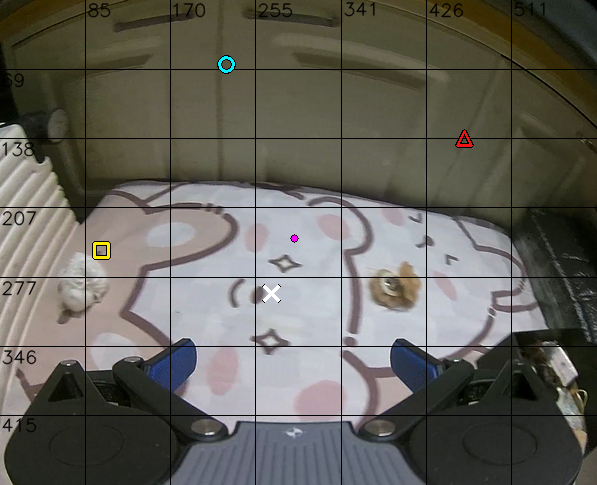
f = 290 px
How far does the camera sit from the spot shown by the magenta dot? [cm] 37.3
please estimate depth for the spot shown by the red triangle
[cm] 36.6
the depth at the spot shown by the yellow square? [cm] 32.6
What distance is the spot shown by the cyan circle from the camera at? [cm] 30.6
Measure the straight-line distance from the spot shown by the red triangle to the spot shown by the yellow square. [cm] 53.1
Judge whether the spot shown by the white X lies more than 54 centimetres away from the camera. No.
